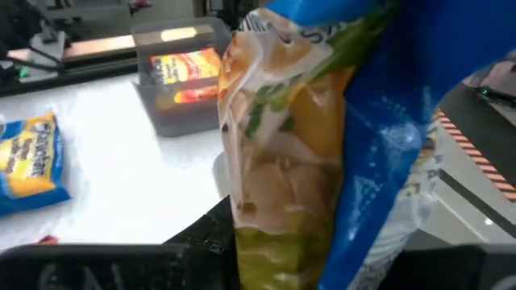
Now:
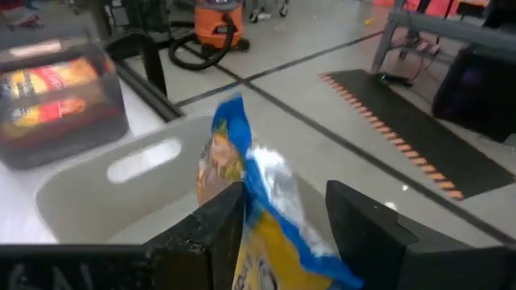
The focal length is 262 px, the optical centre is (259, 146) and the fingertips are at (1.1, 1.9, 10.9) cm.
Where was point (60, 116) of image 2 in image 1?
[196, 96]
